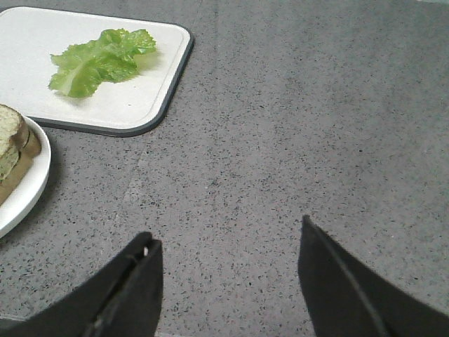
Q: If the gripper must move toward the lettuce, should it shift left or right in this view?
A: left
Q: If the photo were rotated 360 degrees, which side would the plate seen at (25, 196) end up on, right or left?
A: left
